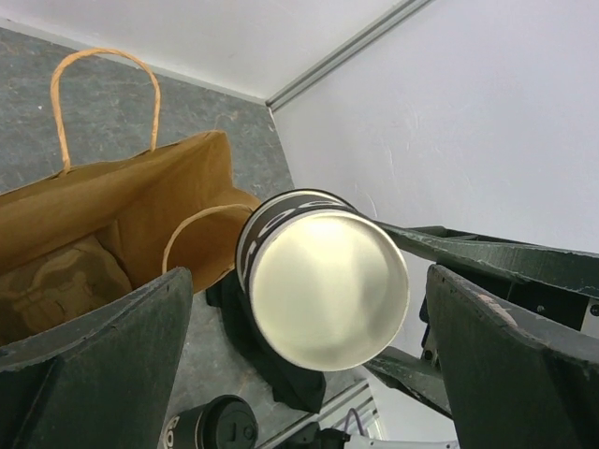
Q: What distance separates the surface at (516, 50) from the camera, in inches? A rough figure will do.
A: Close to 29 inches.
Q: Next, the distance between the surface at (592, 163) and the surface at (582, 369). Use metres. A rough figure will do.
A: 0.76 metres
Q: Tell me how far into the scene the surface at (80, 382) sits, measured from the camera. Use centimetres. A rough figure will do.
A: About 8 centimetres from the camera.
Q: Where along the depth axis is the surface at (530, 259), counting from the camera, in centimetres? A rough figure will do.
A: I'd estimate 19 centimetres.
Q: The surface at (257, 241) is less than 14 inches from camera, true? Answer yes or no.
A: Yes
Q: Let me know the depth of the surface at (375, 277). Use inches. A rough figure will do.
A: Looks like 6 inches.
